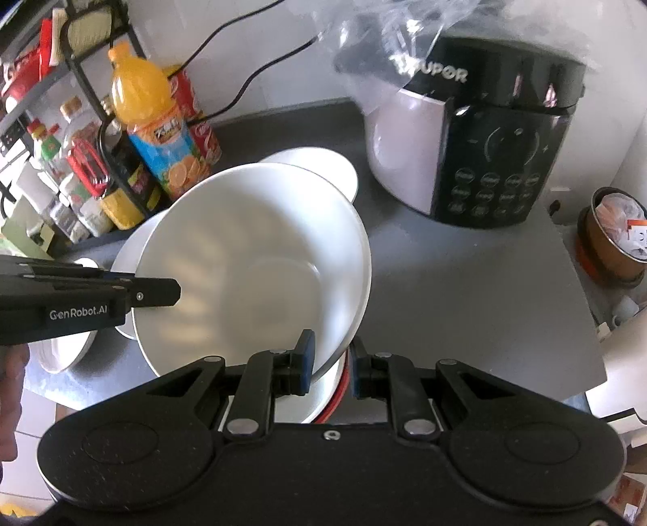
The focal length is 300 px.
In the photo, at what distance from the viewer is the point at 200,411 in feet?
0.205

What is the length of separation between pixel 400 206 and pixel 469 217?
0.109m

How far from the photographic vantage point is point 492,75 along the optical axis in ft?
0.559

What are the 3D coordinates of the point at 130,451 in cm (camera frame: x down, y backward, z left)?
(3.6, -4.0, 3.9)

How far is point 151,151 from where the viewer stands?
34.4 cm

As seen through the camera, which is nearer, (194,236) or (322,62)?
(194,236)

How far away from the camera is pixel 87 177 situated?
331 millimetres

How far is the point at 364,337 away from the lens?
0.312m

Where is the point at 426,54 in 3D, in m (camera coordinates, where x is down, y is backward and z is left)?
(-0.153, -0.170, -0.070)

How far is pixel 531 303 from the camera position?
0.298 metres

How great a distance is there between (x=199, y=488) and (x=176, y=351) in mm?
149

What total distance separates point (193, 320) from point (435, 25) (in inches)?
10.73

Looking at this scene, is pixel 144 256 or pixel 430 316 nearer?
pixel 144 256

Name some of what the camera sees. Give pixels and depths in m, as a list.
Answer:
- plastic-covered rice cooker (477, 134): 0.219 m

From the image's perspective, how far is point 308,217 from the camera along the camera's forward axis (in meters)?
0.184

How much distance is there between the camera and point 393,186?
0.360 metres

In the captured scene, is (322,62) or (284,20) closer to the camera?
(284,20)

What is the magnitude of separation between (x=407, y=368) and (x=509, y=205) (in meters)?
0.282
